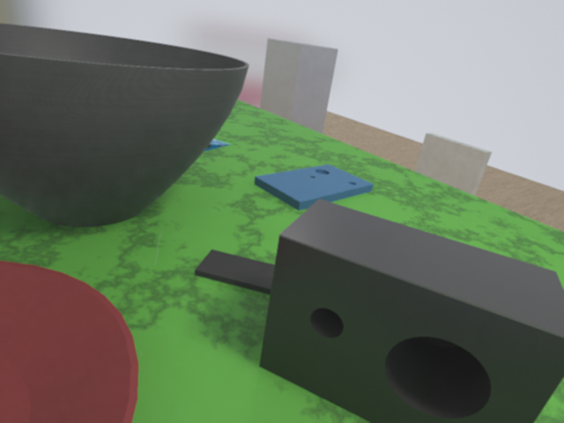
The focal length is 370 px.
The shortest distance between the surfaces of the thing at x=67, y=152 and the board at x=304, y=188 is 8.5 cm.
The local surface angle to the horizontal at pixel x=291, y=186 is 0 deg.
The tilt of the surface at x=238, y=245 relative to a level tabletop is 0 deg.
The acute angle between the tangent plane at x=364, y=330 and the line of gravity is 0 deg.
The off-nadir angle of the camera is 65 deg.
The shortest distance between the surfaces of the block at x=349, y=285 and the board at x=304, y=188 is 15.0 cm.
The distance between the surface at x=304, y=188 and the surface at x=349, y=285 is 25.3 cm.
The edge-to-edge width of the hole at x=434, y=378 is 3.9 cm.
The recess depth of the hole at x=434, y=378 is 4.5 cm.
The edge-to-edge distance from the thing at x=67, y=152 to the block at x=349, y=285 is 9.5 cm.
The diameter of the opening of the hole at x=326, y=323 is 1.5 cm.
